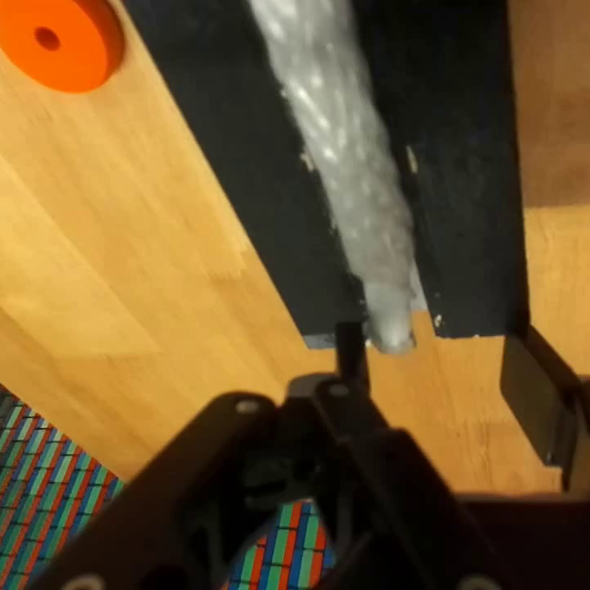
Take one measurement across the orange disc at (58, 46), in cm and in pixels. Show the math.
True size ~ 3.7 cm
Edges: (0, 46), (122, 46)
Apparent size = 122 - 0 = 122 px
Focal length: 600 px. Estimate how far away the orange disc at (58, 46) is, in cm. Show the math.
Depth = focal length * true size / apparent size = 600 * 3.7 / 122 = 18.2 cm
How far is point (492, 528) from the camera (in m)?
0.088
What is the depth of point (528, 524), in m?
0.090
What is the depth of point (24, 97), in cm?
20.7
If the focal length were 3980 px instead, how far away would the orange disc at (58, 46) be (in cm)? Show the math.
Depth = focal length * true size / apparent size = 3980 * 3.7 / 122 = 120.7 cm
